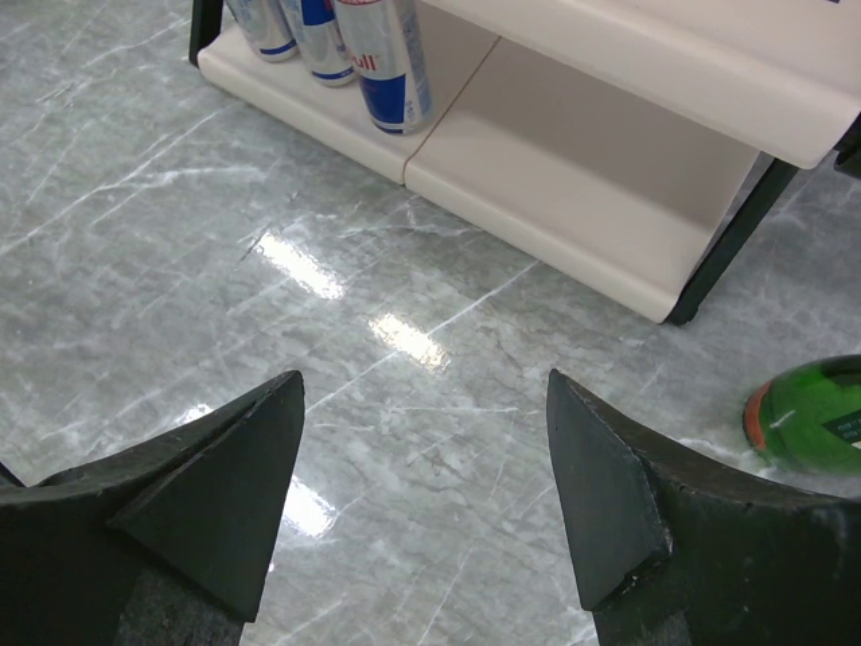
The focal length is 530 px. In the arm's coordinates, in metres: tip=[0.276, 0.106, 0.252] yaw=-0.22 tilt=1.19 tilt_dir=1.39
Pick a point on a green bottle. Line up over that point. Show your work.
Green bottle: at (802, 417)
Going straight down, the gripper lands at: (470, 448)
Offset right in the picture ~ 0.192 m
Offset up in the picture ~ 0.009 m
Picture right, in the arm's axes = (cos(yaw), sin(yaw)) = (cos(-0.22), sin(-0.22)) = (0.976, -0.218)
Picture up, in the arm's axes = (-sin(yaw), cos(yaw)) = (0.218, 0.976)
Move = offset right * picture right + offset up * picture up = 0.192 * (0.976, -0.218) + 0.009 * (0.218, 0.976) = (0.189, -0.033) m
Goal = tip + move = (0.276, 0.106) + (0.189, -0.033) = (0.465, 0.073) m
Distance to move = sqrt(0.189**2 + (-0.033)**2) = 0.192 m
Already lined up (within 0.02 m)? 0.192 >= 0.02, so no
